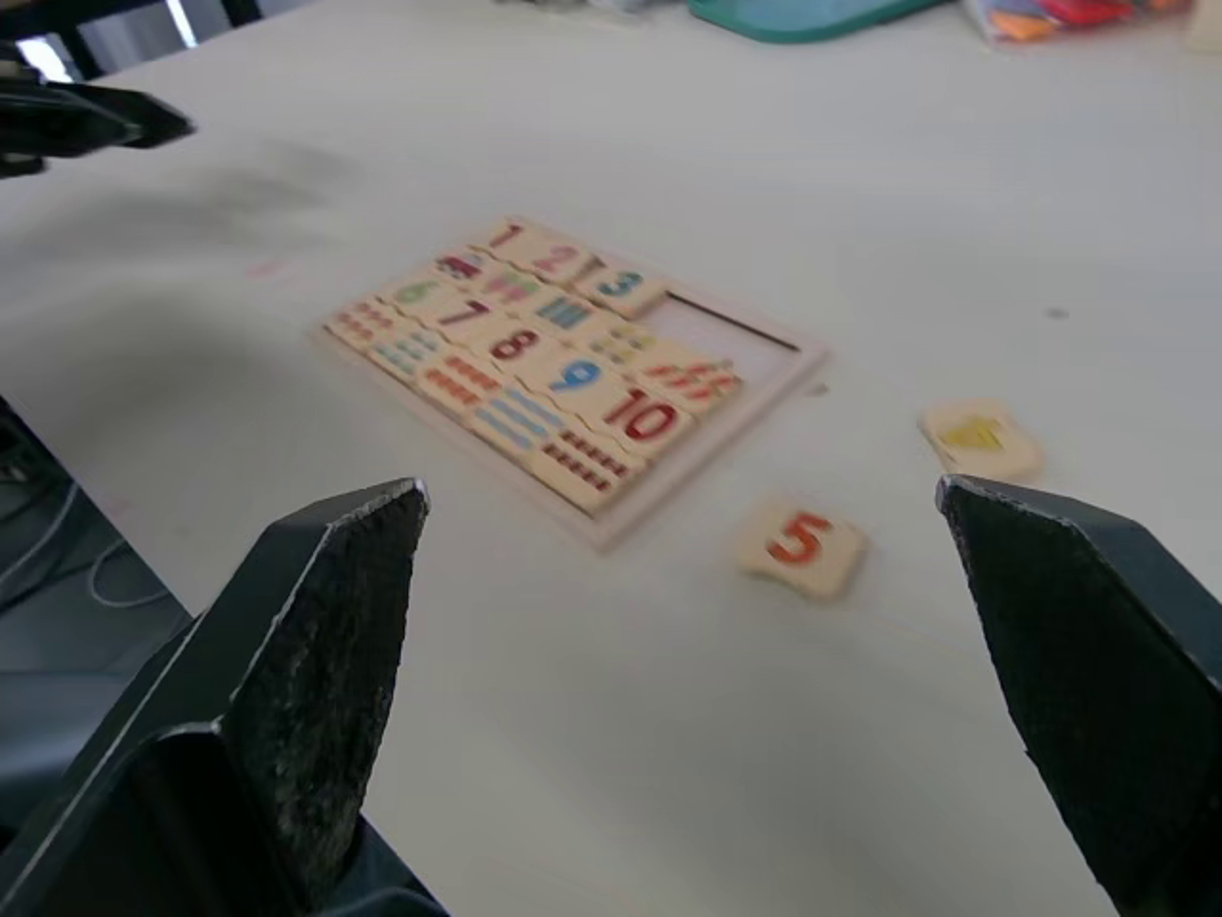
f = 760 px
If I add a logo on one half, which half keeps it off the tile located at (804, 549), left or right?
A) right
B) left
B
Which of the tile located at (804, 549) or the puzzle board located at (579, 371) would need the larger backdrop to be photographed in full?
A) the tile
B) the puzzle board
B
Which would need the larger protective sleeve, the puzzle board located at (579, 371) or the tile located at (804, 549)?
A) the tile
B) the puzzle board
B
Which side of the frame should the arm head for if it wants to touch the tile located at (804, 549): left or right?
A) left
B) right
B
